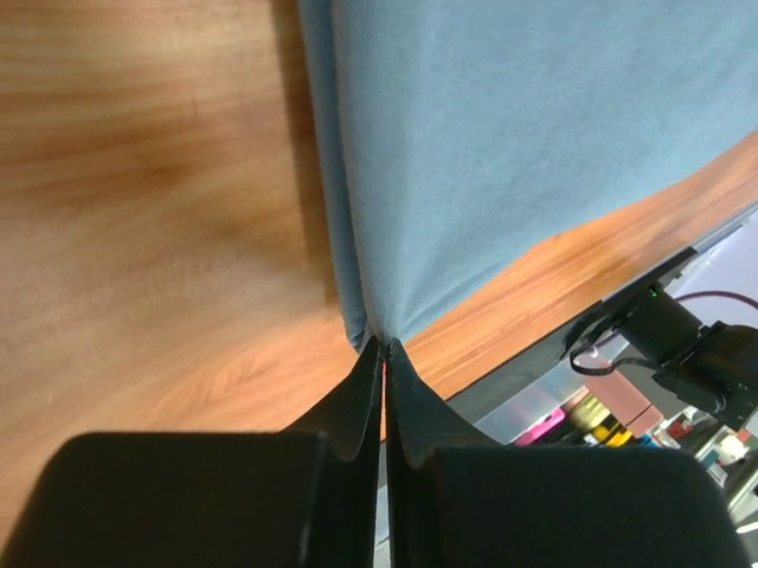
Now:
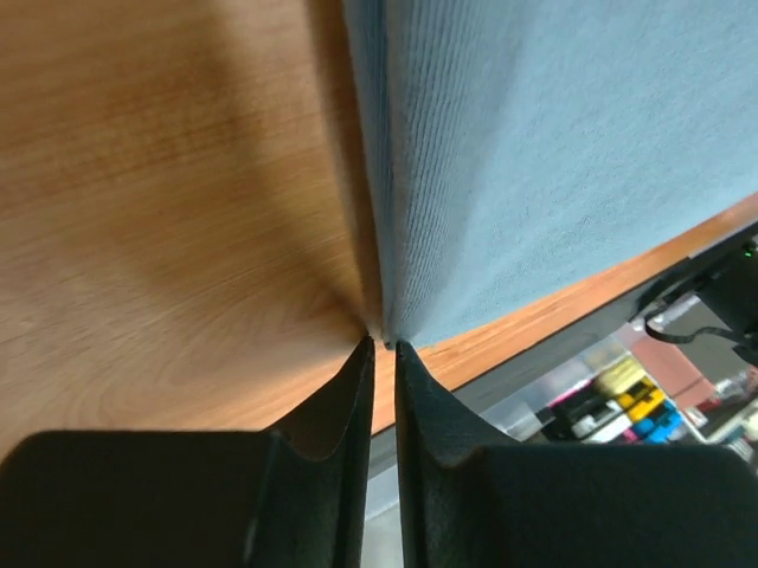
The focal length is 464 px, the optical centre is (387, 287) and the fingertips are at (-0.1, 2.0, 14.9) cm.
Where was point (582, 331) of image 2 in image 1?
[516, 371]
